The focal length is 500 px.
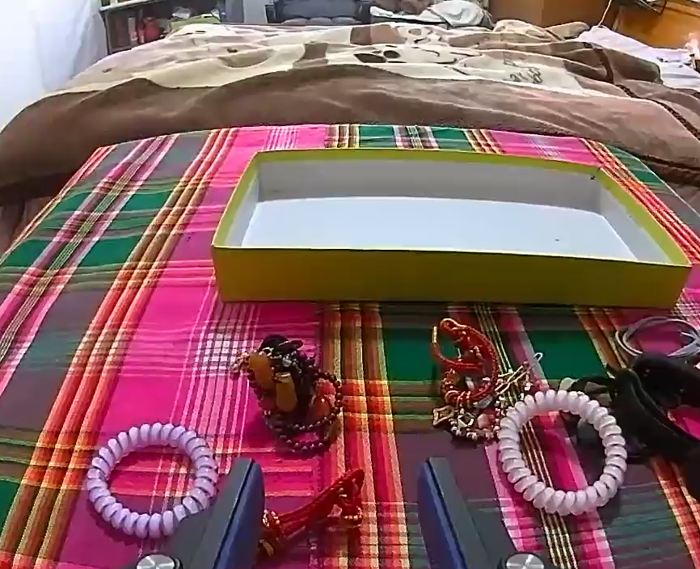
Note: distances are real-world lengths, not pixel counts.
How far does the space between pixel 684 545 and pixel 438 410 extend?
123 millimetres

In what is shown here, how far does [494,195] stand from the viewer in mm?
380

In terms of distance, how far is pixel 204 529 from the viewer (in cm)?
8.2

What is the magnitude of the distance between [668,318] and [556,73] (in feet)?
3.756

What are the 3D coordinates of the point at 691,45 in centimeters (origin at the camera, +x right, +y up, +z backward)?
(134.2, 99.8, -146.6)

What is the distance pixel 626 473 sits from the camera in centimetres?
17.5

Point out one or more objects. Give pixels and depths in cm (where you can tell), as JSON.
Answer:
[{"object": "empty yellow box", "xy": [448, 283], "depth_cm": 25.8}, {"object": "red knotted cord", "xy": [326, 501]}, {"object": "brown blanket", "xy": [351, 85], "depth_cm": 89.9}, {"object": "white coil band", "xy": [561, 453]}, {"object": "lilac coil band", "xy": [153, 478]}, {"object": "brown bead bracelet", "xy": [298, 396]}]

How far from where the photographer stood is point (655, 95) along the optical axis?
1.099m

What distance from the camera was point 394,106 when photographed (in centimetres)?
83.1

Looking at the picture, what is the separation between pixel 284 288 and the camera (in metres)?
0.260

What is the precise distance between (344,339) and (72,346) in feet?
0.481

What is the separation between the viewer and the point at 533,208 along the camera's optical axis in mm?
362

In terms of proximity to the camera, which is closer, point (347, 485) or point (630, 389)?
point (347, 485)

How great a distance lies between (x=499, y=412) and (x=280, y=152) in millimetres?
260

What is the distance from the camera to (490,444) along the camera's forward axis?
0.624 feet

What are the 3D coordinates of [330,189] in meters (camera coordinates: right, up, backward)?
(-0.015, 0.074, -0.379)

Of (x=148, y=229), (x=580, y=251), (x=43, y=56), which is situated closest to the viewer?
(x=580, y=251)

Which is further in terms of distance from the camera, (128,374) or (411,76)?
(411,76)
